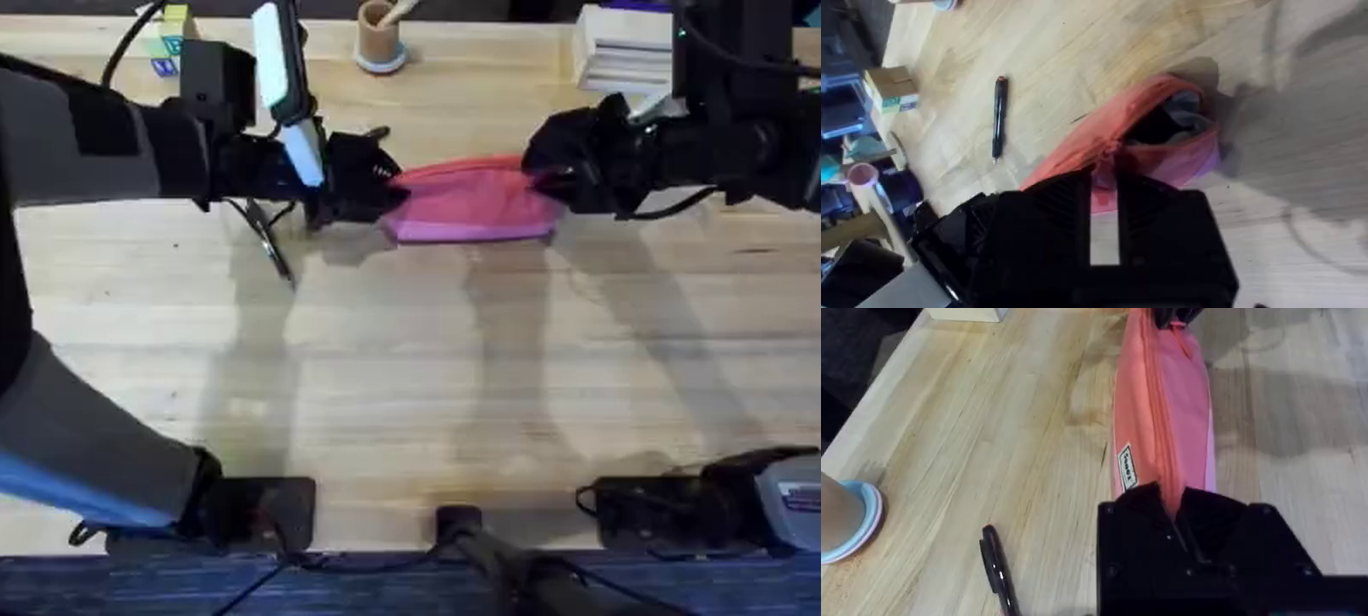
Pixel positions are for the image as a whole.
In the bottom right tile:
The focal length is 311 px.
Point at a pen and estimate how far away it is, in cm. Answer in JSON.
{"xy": [996, 573], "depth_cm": 24.6}
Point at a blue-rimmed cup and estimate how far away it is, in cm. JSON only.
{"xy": [846, 521], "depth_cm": 26.8}
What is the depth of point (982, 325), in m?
0.428
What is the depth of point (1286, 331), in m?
0.345
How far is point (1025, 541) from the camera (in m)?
0.265
